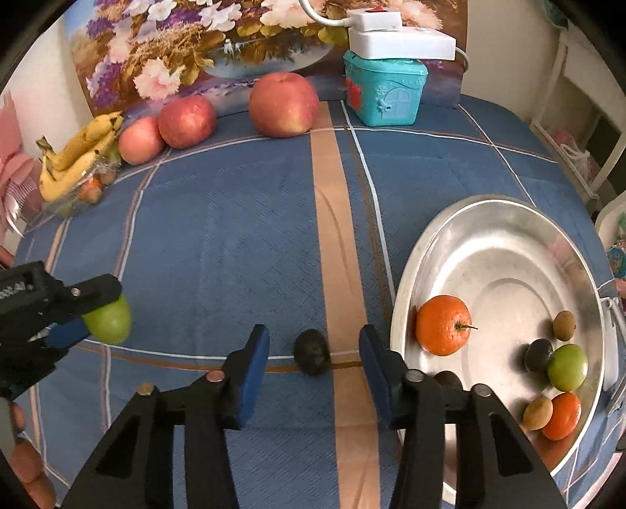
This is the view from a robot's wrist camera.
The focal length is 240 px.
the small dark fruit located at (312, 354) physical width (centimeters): 2.0
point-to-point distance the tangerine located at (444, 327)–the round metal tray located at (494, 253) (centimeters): 10.1
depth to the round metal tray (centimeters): 15.7
